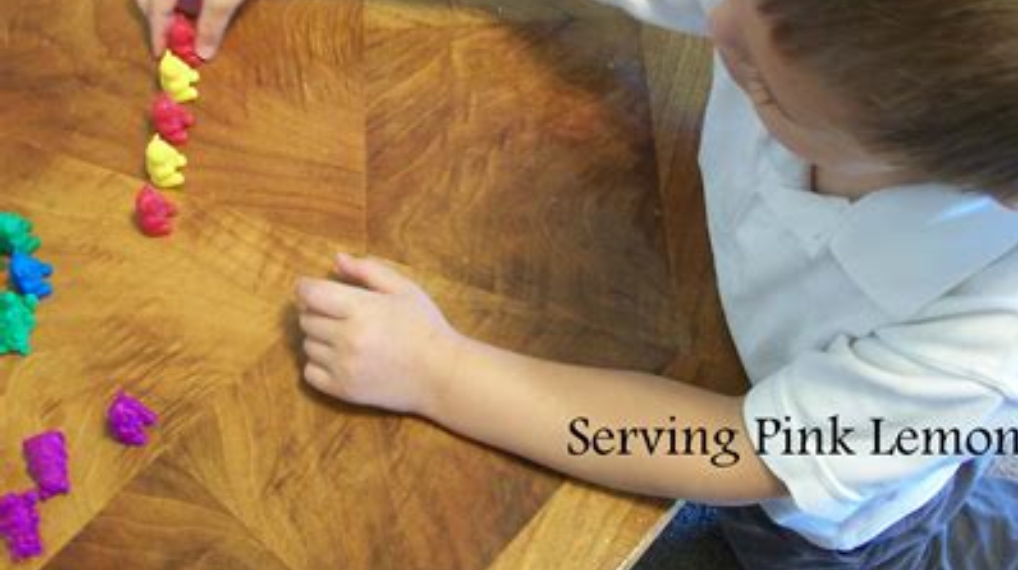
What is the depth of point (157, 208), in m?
0.61
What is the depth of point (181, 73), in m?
0.65
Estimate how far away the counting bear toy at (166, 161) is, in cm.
62.1
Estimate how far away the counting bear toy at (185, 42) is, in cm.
65.6
